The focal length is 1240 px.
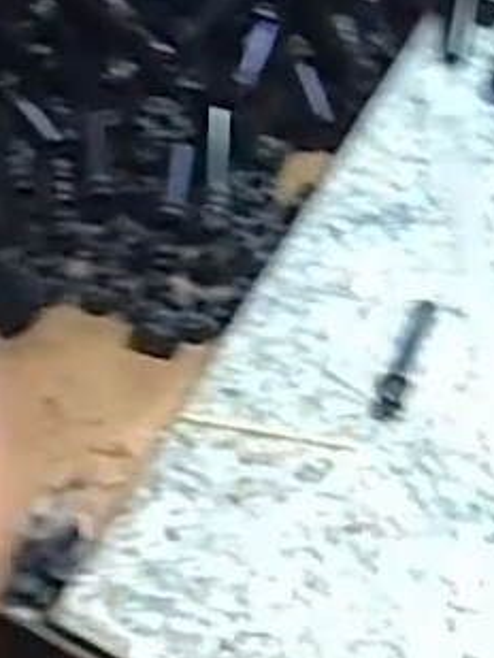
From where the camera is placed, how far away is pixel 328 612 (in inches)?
14.86

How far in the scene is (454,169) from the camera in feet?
1.551

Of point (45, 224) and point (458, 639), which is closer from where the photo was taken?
point (458, 639)

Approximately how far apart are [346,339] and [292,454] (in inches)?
1.88

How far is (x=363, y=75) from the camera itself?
48.2 cm

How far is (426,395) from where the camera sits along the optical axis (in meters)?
0.414

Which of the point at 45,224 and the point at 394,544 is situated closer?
the point at 394,544

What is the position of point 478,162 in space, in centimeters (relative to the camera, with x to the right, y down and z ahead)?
(8.9, -6.4, 47.4)

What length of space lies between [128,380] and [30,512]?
0.061 m

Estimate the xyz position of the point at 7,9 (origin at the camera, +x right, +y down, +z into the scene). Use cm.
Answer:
(-9.7, -13.0, 49.7)

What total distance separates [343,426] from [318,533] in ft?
0.125

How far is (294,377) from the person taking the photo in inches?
16.60

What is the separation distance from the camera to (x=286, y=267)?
1.473 feet

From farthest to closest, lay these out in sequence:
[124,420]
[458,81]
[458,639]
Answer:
1. [458,81]
2. [124,420]
3. [458,639]

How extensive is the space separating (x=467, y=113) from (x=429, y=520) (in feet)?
0.577

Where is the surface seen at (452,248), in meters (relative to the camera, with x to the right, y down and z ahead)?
(0.074, -0.029, 0.448)

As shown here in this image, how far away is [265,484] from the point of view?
0.401 meters

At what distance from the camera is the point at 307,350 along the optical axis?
429 millimetres

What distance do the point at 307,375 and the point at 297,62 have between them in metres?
0.148

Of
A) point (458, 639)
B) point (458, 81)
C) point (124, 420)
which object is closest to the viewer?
point (458, 639)

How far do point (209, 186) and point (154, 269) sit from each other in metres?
0.040

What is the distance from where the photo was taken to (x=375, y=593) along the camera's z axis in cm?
38.1
